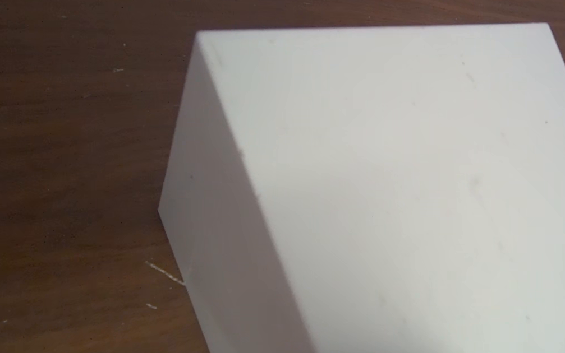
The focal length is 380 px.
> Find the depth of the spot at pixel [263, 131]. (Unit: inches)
3.8 inches
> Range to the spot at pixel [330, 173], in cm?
9.6 centimeters
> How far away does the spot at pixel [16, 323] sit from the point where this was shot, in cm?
19.4 centimeters
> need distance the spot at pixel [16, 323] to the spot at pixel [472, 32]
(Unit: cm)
22.0 centimeters
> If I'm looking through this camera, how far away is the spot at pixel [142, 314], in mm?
207 millimeters
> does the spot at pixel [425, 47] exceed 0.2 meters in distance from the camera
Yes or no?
No
